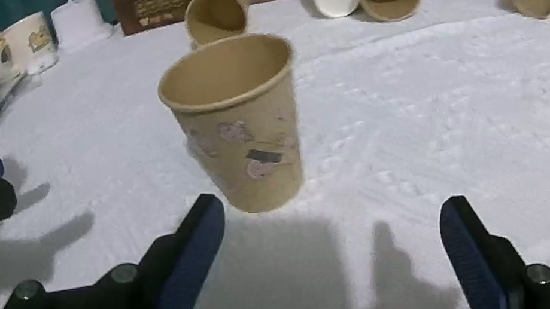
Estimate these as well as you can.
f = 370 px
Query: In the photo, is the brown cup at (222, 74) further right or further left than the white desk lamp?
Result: right
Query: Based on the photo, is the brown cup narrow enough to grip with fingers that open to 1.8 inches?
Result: no
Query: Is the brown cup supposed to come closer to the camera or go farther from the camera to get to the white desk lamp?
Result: farther
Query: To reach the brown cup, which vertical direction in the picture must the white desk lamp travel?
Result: down
